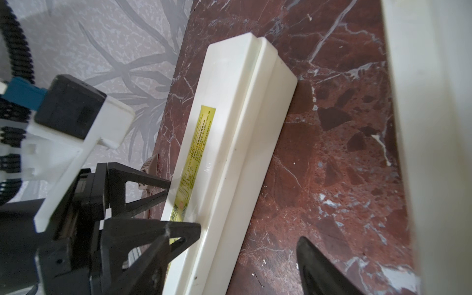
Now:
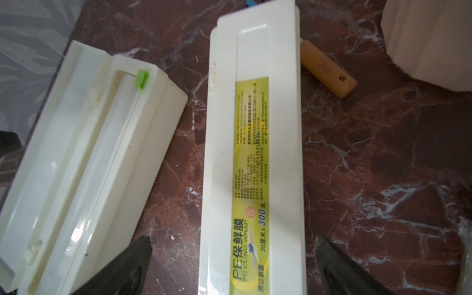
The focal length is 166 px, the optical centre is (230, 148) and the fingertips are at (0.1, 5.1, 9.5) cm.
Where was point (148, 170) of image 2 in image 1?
[258, 169]
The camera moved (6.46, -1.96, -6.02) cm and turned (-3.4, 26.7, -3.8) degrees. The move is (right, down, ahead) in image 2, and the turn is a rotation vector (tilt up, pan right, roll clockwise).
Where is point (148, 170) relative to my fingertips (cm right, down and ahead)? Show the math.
Same point in image 1: (258, 169)
Lens distortion: small
Without the rotation = (258, 169) rotated by (3.4, -26.7, 3.8) degrees = (178, 159)
Shift in x = 178 - 148 = 30 px
Pixels from centre = 178 - 230 = -52 px
Depth = (focal length * move right - pixels from centre * move ahead) / shift = (166 * 6.46 - (-52) * (-6.02)) / 30 = (1072.36 - 313.04) / 30 = 759.32 / 30 = 25.3 cm
Right of the camera ~ -12.4 cm
Down from the camera ~ 3.1 cm
Offset = (right, down, depth) - fingertips = (-12.4, 3.1, 25.3) - (0.1, 5.1, 9.5) = (-12.5, -2.0, 15.8) cm
Between the fingers? no
